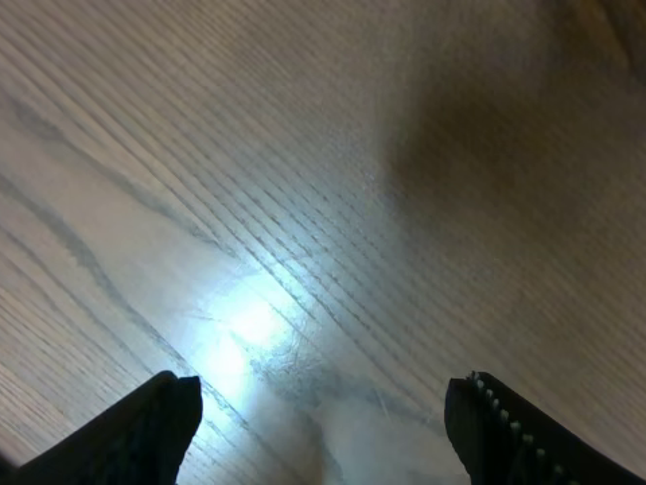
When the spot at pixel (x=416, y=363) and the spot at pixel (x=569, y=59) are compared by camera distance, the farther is the spot at pixel (x=416, y=363).
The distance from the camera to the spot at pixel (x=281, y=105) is 8.3 inches.
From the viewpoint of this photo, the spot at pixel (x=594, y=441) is 8.5 inches away.
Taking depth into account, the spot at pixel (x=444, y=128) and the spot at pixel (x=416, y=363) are 4.6 inches apart.
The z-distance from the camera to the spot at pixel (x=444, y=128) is 7.9 inches.
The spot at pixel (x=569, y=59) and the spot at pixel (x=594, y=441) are 7.3 inches apart.
